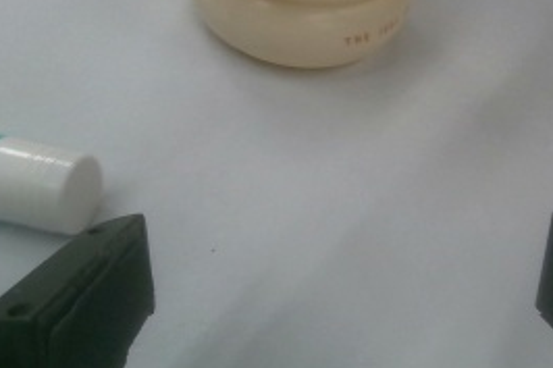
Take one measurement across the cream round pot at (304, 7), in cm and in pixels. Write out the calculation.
True size ~ 9.1 cm
Edge pixels: (196, 12), (406, 12)
Apparent size = 406 - 196 = 210 px
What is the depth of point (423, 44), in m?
0.22
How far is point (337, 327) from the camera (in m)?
0.14
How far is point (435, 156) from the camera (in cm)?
18.2
